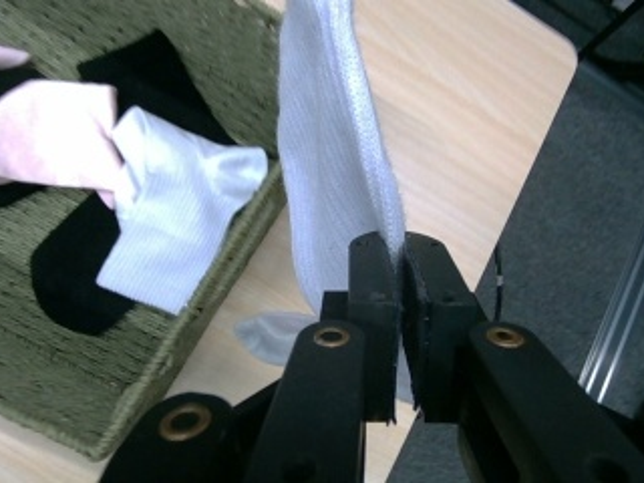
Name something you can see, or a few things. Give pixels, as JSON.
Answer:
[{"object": "sock", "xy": [337, 162]}]

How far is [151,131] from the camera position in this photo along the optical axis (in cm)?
31.1

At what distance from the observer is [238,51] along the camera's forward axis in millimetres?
319

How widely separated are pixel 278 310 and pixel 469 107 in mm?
256

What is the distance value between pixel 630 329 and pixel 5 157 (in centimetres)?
127.9

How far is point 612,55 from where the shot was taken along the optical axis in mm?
1140

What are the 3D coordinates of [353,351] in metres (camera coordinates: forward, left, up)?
(0.069, -0.005, -0.017)

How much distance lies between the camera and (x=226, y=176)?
0.334 meters

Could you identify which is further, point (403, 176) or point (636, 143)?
point (636, 143)

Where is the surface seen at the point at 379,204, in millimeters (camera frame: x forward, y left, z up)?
(107, -14, 9)

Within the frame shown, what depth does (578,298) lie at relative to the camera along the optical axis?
1051 mm

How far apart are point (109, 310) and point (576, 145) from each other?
1.180 metres

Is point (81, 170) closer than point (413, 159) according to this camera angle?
Yes

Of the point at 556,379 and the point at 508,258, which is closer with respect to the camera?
the point at 556,379

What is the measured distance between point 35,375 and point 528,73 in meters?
0.471

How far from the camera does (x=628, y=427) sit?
57 millimetres

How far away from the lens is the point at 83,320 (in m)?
0.329

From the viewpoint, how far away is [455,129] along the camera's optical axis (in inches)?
15.61
